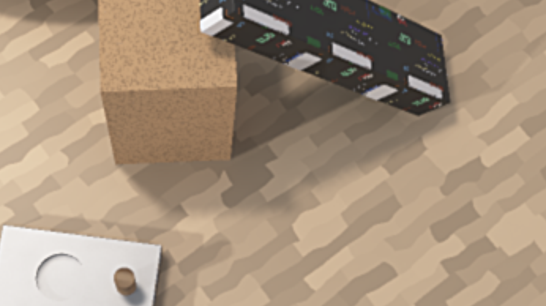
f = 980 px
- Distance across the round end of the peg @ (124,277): 0.011 m
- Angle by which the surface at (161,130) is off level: 90°
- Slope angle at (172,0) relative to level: 0°
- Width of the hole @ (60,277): 0.026 m
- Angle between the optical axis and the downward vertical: 23°
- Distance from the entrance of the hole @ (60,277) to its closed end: 0.003 m
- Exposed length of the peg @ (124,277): 0.017 m
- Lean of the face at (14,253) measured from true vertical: 90°
